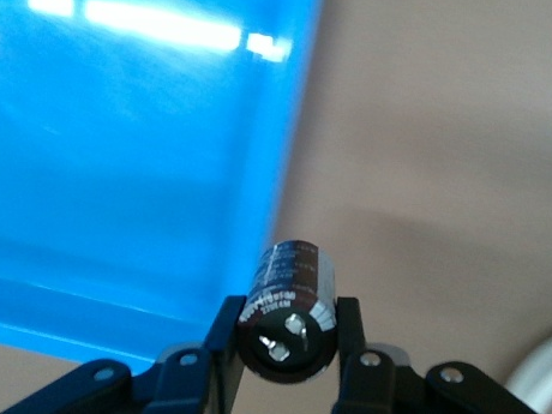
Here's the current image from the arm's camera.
The capacitor seen at (287, 321) measures 27 mm across.
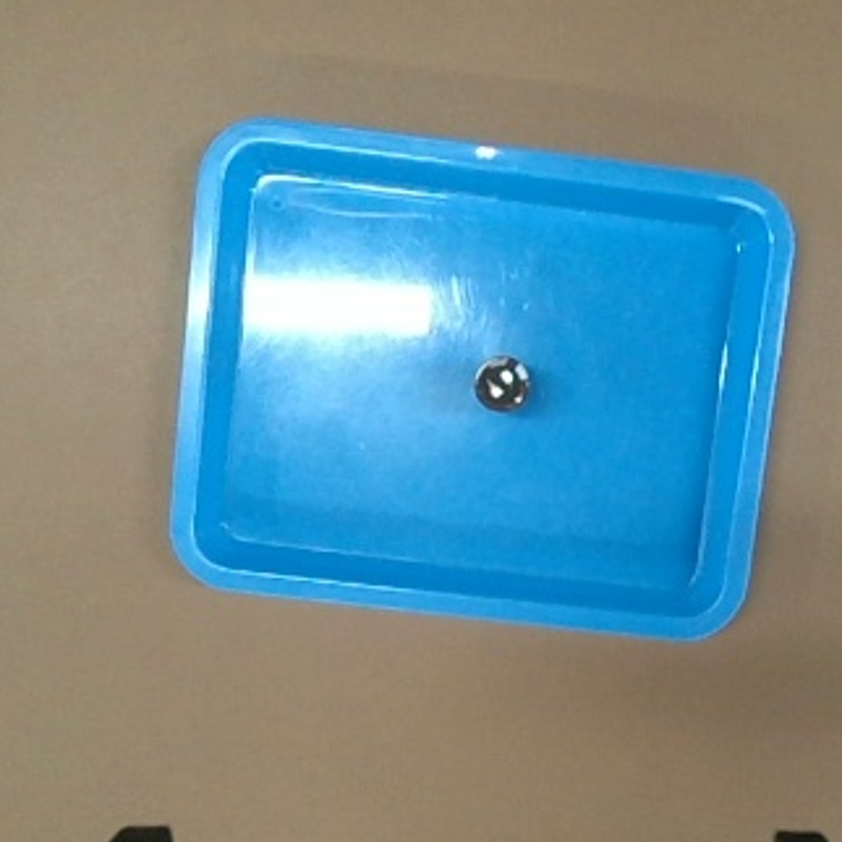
The blue tray seen at (485, 364) measures 333 mm across.
